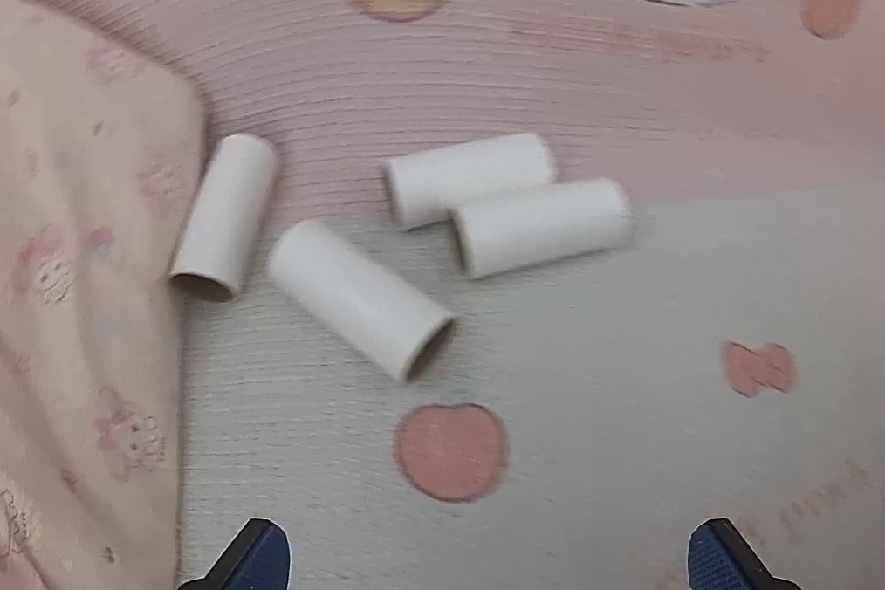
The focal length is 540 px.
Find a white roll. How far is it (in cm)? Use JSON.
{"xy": [356, 296], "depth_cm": 27.5}
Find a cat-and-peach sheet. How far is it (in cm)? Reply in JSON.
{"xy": [792, 20], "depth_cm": 32.5}
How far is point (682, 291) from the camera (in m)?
0.327
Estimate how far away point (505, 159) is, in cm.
30.5
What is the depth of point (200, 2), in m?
0.233
